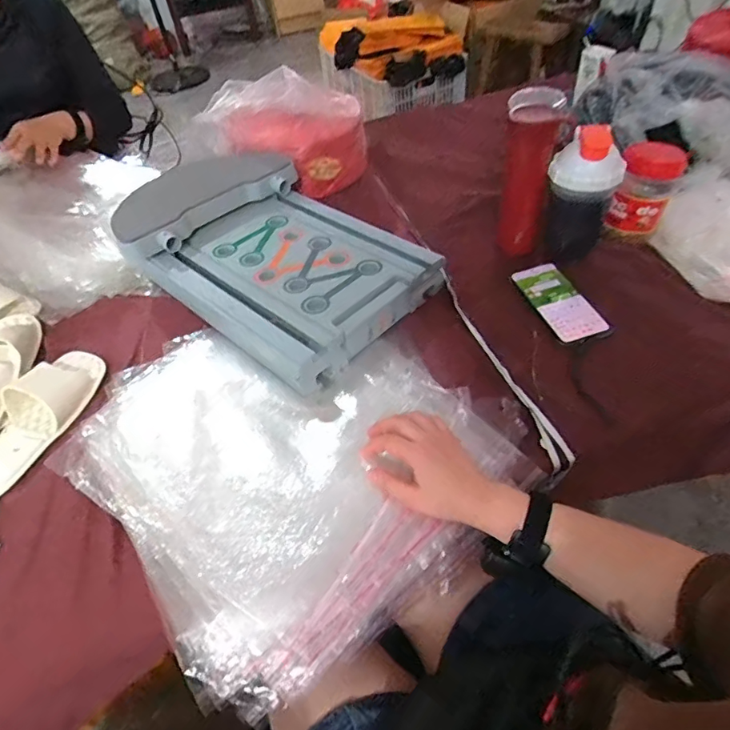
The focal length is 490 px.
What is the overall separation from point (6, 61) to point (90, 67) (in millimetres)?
175

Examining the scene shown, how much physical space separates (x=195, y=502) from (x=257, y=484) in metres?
0.067

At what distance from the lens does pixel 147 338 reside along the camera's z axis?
2.533 ft

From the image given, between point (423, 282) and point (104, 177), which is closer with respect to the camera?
point (423, 282)

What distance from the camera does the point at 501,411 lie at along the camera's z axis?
0.607 meters

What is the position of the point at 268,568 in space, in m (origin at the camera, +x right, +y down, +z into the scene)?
(-0.095, 0.201, 0.479)

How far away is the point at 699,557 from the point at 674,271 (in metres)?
0.506

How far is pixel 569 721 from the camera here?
0.382 meters

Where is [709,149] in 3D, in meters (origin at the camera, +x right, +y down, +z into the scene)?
(0.624, -0.390, 0.880)

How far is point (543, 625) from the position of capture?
492 mm

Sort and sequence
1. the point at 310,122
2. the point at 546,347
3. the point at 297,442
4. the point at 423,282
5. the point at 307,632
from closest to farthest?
1. the point at 307,632
2. the point at 297,442
3. the point at 546,347
4. the point at 423,282
5. the point at 310,122

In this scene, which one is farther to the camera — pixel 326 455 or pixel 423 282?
pixel 423 282

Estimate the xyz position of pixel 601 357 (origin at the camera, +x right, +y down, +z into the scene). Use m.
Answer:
(0.323, -0.010, 0.663)

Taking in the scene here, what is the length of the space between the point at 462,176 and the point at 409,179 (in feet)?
0.495

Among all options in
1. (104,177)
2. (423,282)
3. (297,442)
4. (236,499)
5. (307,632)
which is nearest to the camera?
(307,632)

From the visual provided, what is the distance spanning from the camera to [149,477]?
55.6cm

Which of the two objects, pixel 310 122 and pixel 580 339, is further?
pixel 310 122

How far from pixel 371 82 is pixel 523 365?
2411mm

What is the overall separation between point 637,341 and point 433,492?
0.399 meters

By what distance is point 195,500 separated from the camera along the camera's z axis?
20.88 inches

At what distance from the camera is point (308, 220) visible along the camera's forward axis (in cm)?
85.8

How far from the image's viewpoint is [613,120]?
1.044 m

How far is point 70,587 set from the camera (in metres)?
0.512
